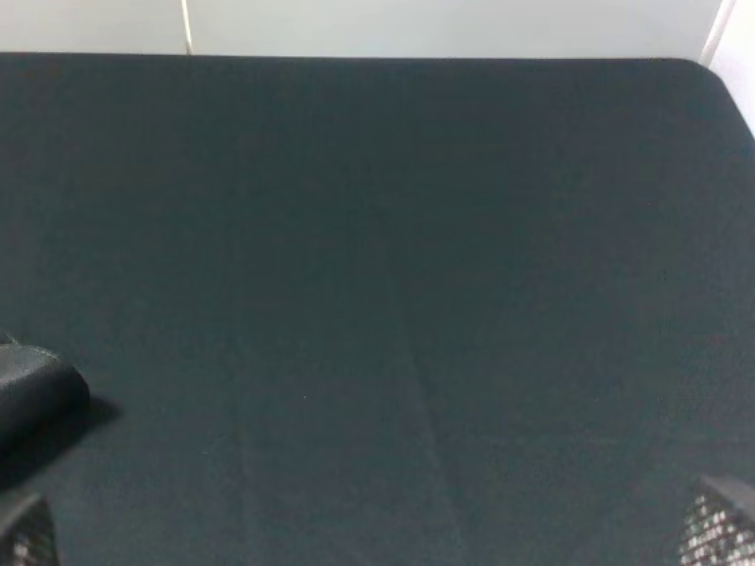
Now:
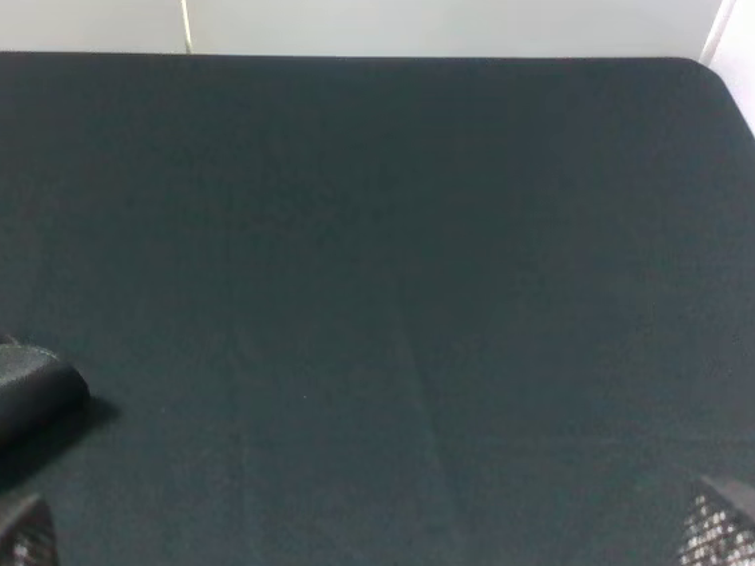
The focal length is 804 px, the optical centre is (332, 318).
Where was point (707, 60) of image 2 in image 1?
[707, 61]
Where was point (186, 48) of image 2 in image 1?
[187, 49]
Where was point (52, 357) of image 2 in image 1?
[53, 358]
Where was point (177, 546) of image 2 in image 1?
[176, 546]
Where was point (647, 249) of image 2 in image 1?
[647, 250]
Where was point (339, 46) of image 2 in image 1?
[340, 47]
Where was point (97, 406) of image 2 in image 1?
[97, 406]
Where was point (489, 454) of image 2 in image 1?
[489, 454]
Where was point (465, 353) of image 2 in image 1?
[465, 354]
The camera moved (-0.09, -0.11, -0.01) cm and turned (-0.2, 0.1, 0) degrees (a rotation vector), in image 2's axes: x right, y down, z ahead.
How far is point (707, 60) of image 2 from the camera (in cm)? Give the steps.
Match in image 1: (707, 61)
Lens distortion: small
Corrected for the turn = (707, 61) rotated by (0.2, -0.1, 0) degrees = (706, 58)
Shift in y = 58 - 60 = -2 px, too small to triangulate
Estimated depth ≈ 73.4 cm
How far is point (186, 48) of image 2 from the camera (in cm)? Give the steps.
Match in image 1: (187, 49)
Lens distortion: small
Corrected for the turn = (187, 49) rotated by (0.2, -0.1, 0) degrees = (185, 46)
Shift in y = 46 - 48 = -2 px, too small to triangulate
Estimated depth ≈ 69.1 cm
